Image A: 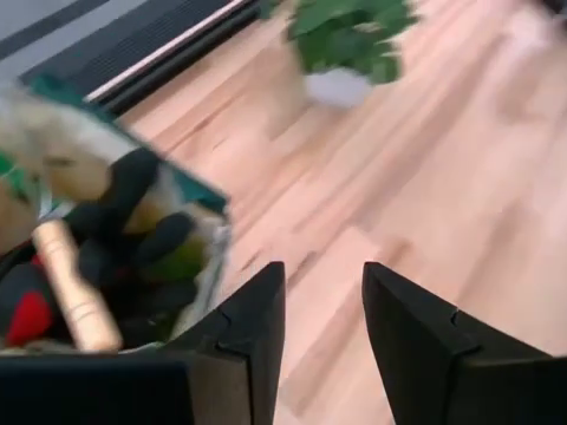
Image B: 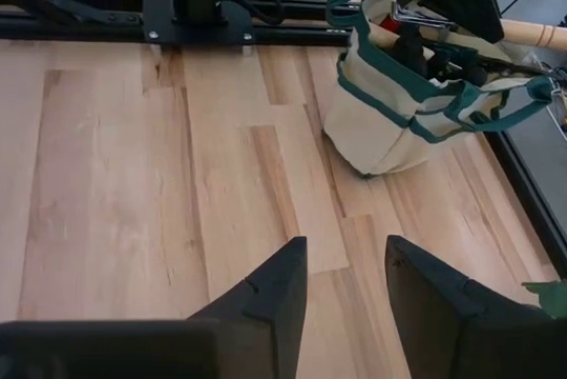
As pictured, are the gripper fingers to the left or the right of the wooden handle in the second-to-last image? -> right
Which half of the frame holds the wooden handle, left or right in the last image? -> right
